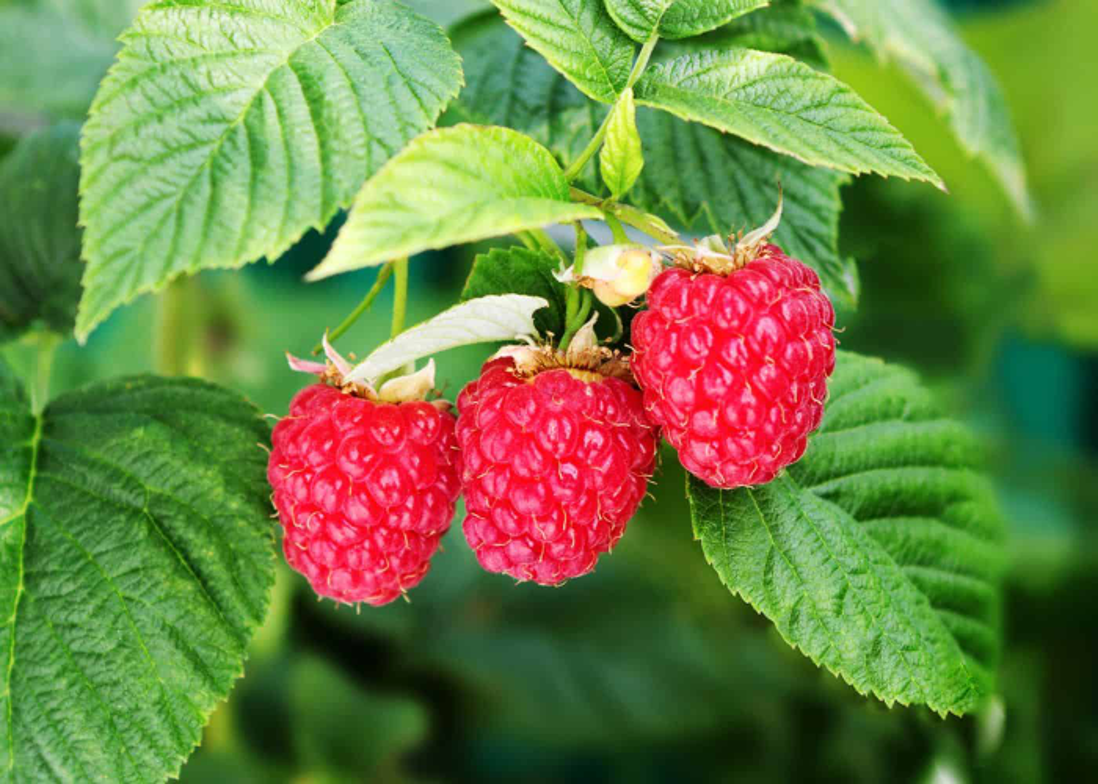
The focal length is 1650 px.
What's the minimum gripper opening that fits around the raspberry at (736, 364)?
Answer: 1.8 cm
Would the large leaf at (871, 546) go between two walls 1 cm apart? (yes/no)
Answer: No
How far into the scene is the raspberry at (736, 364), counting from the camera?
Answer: 15.5 cm
